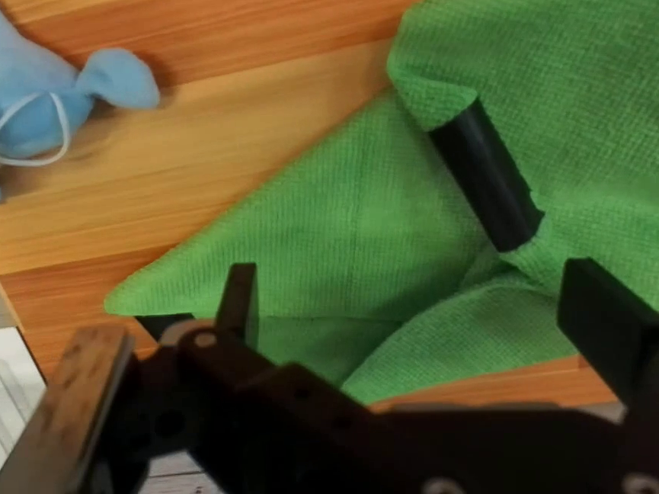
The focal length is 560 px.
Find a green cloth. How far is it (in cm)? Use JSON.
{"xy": [586, 43], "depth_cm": 16.8}
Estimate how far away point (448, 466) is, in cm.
7.3
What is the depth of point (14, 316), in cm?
26.8
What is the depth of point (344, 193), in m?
0.209
